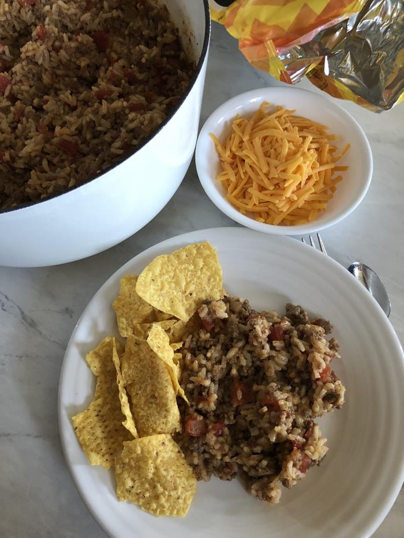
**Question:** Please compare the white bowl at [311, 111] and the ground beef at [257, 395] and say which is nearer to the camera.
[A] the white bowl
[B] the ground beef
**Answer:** [B]

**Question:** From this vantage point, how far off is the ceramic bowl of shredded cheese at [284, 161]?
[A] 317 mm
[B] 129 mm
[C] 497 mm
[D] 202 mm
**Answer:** [C]

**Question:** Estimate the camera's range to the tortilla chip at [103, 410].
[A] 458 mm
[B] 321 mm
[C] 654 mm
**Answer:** [A]

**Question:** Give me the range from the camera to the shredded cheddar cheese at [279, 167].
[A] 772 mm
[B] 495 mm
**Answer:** [B]

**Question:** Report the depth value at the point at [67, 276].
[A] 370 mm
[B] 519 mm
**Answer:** [B]

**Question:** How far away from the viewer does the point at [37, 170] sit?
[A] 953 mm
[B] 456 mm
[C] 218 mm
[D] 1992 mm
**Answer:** [B]

